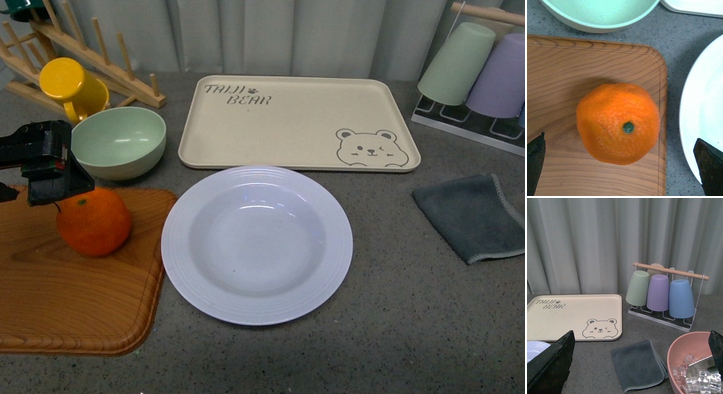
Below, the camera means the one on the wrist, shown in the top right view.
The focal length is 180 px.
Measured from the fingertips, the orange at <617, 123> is 3 centimeters away.
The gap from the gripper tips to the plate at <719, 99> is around 20 centimeters.
